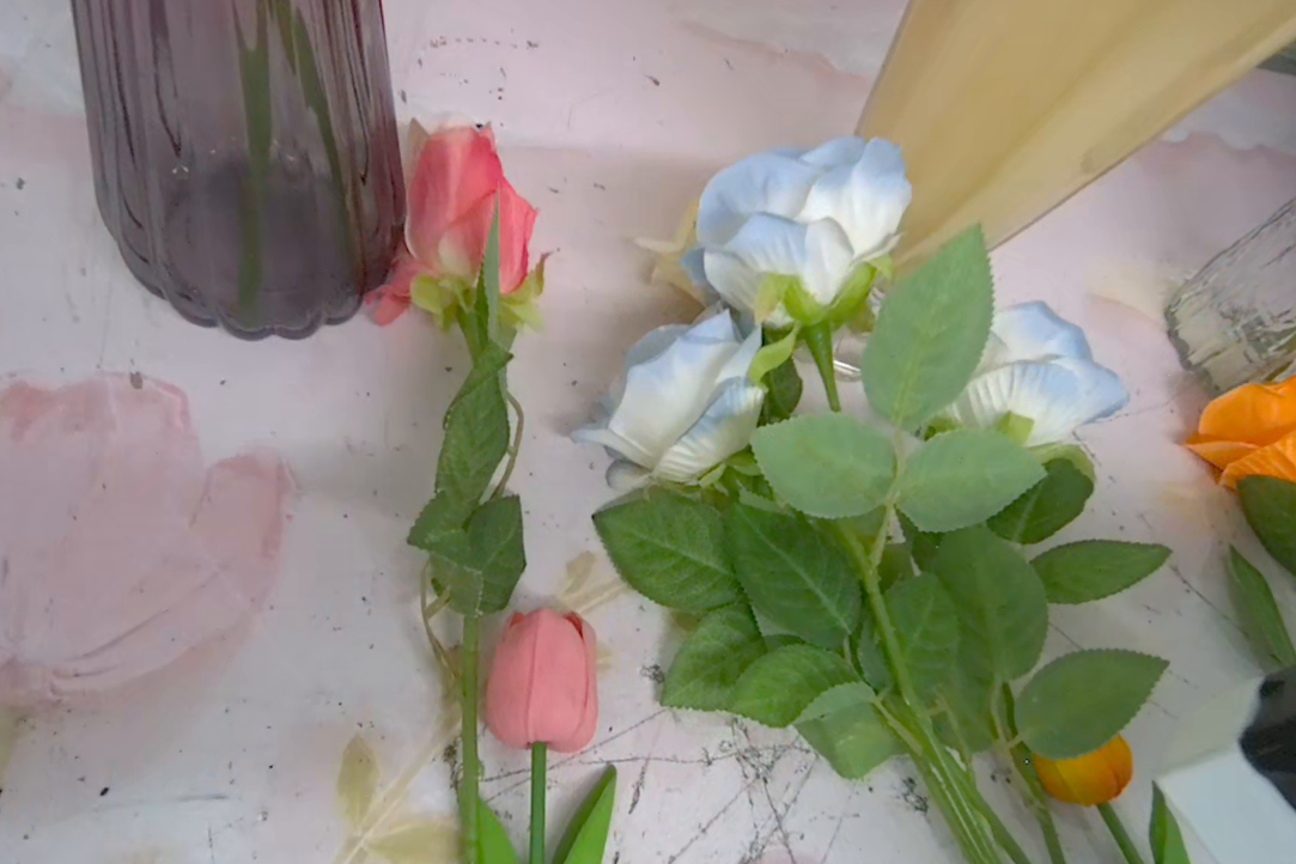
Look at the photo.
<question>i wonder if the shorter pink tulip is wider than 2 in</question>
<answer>Nope.</answer>
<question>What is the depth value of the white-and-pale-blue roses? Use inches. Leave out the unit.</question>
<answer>10.2</answer>
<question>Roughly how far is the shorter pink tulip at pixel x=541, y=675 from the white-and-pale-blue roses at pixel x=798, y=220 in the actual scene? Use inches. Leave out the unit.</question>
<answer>6.2</answer>
